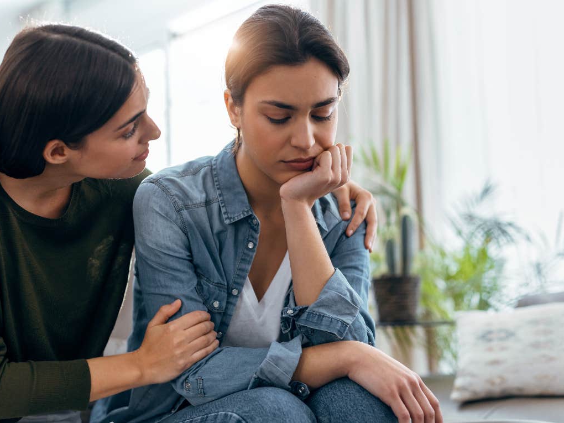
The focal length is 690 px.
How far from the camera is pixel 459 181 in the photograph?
3117 millimetres

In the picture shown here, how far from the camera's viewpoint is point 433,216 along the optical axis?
124 inches

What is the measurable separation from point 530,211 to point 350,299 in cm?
183

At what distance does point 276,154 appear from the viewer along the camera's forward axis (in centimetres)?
133

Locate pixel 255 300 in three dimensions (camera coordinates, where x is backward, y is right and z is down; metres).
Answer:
(-1.35, -0.05, 0.17)

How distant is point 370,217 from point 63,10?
206 inches

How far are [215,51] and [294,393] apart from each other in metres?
3.90

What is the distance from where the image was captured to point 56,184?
1.23 meters

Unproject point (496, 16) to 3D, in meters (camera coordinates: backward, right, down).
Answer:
(-2.98, 0.91, -0.83)

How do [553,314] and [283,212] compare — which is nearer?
[283,212]

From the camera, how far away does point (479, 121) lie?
3056 millimetres

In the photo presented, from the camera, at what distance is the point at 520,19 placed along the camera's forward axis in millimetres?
2904

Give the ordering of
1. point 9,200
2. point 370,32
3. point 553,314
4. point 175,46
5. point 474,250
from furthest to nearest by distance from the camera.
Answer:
point 175,46 > point 370,32 > point 474,250 > point 553,314 > point 9,200

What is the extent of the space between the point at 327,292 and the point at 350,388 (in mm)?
180

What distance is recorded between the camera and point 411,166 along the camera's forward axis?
3.25 metres

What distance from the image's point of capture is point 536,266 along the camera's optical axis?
8.89 ft

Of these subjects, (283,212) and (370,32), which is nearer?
(283,212)

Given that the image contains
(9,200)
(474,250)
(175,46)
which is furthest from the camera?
(175,46)

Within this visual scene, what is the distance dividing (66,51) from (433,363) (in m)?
2.44

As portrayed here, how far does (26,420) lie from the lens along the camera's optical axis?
3.88 feet

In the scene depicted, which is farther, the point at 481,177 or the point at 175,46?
the point at 175,46

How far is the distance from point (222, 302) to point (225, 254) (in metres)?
0.10

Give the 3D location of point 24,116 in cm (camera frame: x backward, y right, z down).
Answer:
(-110, -42, -15)
